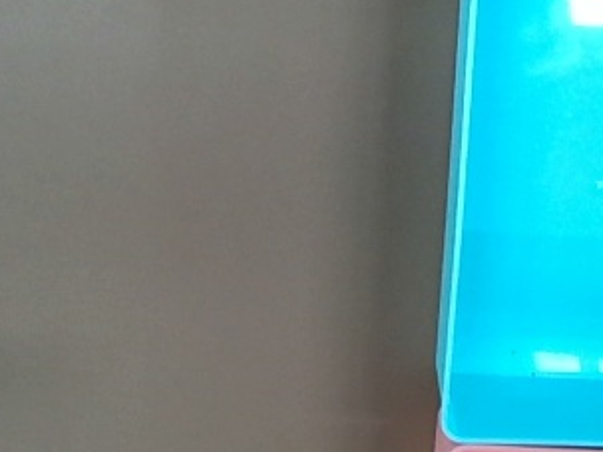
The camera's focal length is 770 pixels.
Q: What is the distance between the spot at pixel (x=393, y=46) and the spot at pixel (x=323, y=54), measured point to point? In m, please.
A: 0.050
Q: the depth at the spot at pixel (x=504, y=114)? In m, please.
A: 0.558
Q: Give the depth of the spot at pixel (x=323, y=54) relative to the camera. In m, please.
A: 0.555
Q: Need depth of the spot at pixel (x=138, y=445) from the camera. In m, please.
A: 0.608
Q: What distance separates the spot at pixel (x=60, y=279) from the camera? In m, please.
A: 0.590
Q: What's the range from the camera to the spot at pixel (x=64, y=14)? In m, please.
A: 0.558
